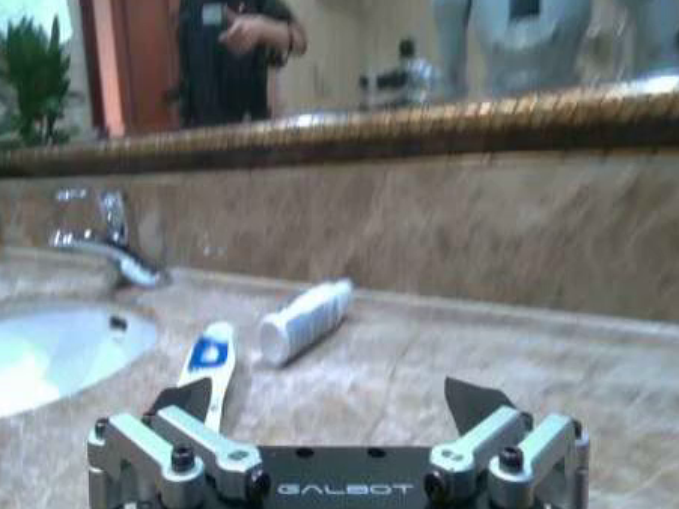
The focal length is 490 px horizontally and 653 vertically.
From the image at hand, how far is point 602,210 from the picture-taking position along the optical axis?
51.1 centimetres

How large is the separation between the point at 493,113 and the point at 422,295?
18.5 cm

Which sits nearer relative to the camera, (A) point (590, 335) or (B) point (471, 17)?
(A) point (590, 335)

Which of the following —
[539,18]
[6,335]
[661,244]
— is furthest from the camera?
[539,18]

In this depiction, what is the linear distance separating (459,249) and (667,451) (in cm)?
27.8

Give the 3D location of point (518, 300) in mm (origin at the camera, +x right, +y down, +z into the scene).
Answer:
(198, 38, 564)

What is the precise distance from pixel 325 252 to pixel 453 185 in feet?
0.62

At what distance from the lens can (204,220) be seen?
0.79 metres

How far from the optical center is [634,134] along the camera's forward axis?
487mm

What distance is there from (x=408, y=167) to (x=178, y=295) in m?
0.37

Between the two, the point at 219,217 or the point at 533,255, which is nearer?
the point at 533,255

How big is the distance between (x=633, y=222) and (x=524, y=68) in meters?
0.87

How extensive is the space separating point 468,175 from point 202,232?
0.43m

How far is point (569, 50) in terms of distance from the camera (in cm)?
127.8

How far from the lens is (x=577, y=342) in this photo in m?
0.49

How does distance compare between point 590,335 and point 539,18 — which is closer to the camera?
point 590,335

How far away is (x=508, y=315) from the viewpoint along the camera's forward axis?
1.830 feet

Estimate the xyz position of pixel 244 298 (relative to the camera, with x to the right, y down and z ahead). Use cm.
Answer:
(-13.3, 4.6, 67.5)

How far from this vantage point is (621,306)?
1.696 feet

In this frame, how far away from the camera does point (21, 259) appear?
100.7 centimetres

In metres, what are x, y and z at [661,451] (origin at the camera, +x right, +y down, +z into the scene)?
(0.210, 0.096, 0.339)

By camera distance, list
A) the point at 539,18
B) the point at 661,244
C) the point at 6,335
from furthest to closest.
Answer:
1. the point at 539,18
2. the point at 6,335
3. the point at 661,244

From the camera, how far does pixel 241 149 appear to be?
0.72 meters
